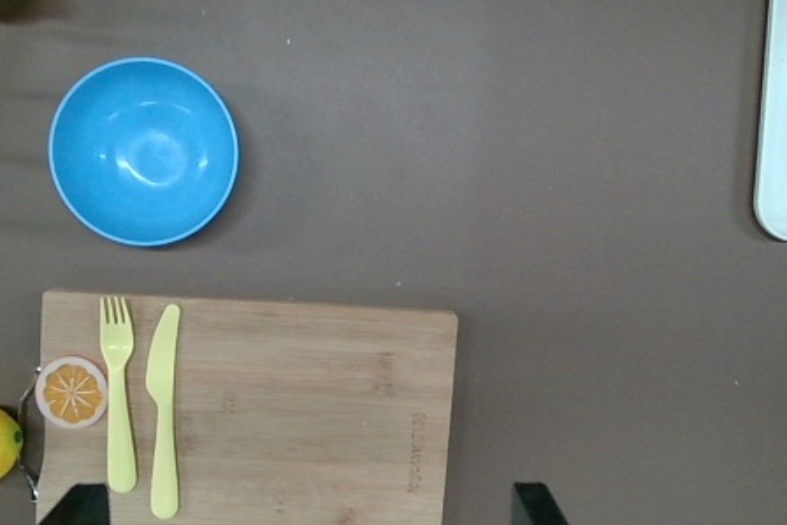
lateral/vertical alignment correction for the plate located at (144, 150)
0.153 meters to the left and 0.100 meters up.
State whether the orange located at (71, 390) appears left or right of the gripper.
Left.
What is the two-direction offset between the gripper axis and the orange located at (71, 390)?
0.213 meters to the left and 0.087 meters down.
